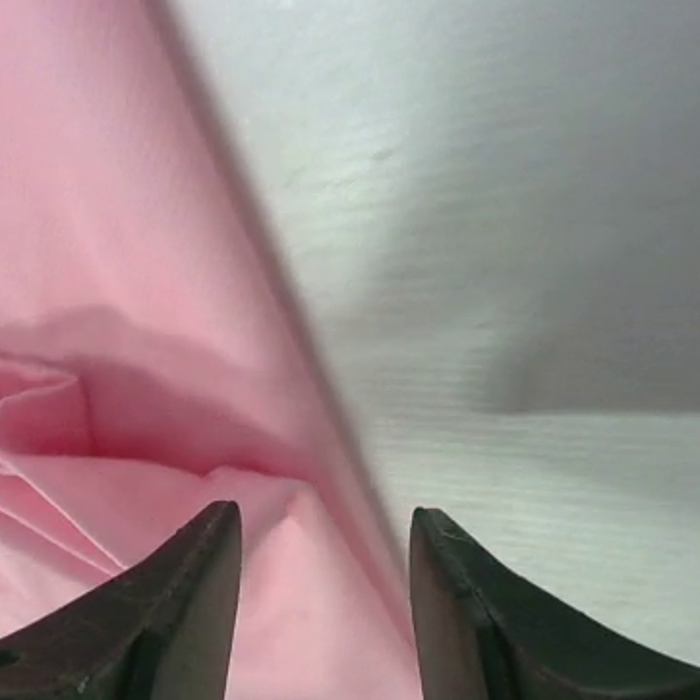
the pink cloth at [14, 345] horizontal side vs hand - left
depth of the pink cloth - 20.0 centimeters
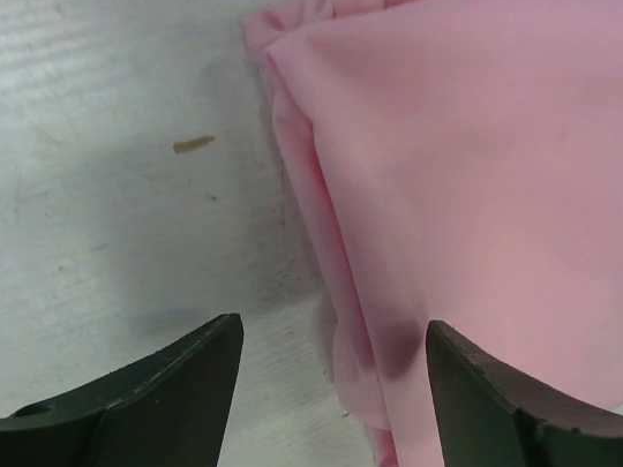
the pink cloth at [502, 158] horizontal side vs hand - right
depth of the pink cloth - 16.0 centimeters
